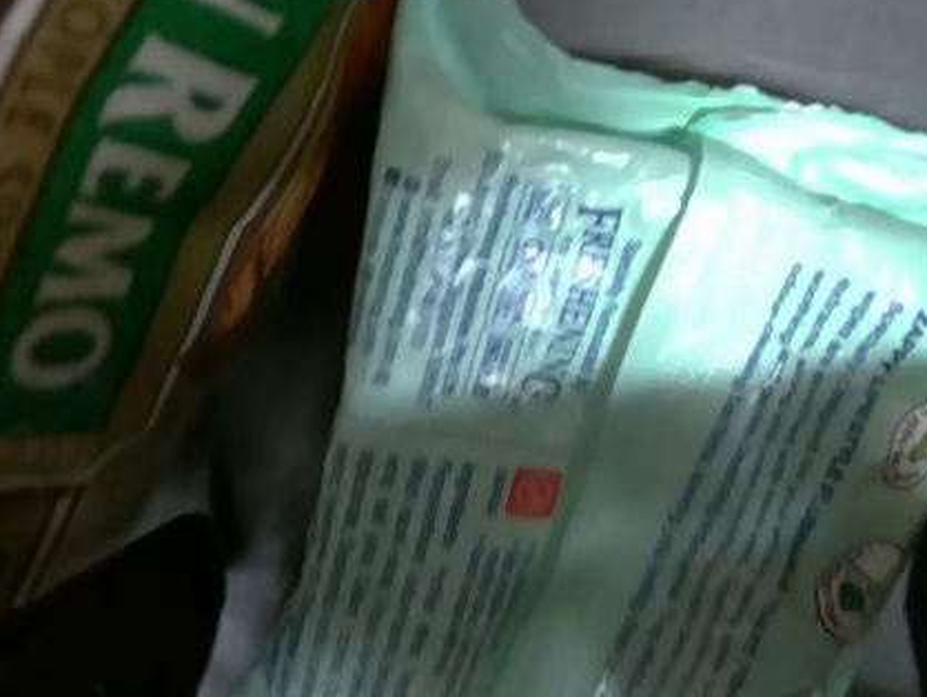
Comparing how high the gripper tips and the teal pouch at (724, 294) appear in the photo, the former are lower.
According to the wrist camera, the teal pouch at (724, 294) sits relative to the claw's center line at 4 cm up.
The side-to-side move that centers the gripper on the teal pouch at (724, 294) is 2 cm to the right.
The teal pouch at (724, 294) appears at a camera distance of 8 cm.
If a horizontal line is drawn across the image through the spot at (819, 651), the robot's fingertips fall above it.
